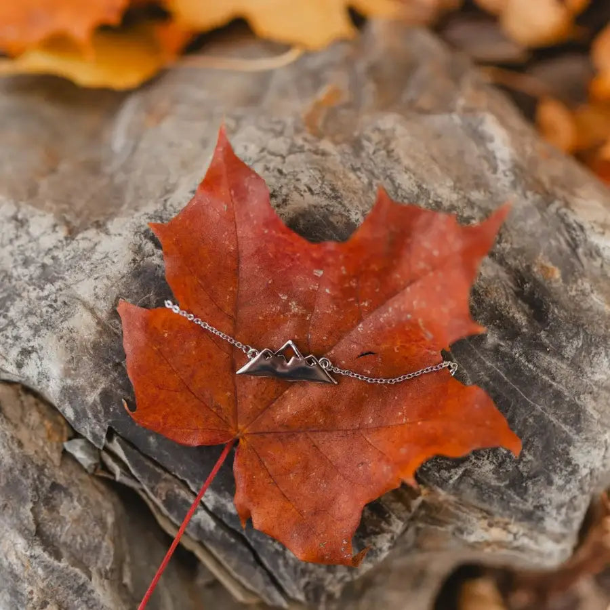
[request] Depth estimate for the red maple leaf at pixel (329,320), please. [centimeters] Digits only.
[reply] 30.1
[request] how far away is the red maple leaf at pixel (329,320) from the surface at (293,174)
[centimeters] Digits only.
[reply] 6.1
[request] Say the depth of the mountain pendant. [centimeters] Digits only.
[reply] 29.8
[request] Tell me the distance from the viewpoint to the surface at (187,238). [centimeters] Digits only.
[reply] 29.9
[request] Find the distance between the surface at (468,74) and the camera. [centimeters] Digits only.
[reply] 40.3
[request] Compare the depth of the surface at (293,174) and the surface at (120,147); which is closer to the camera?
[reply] surface at (293,174)
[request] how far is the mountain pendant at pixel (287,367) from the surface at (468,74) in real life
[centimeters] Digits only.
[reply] 17.2
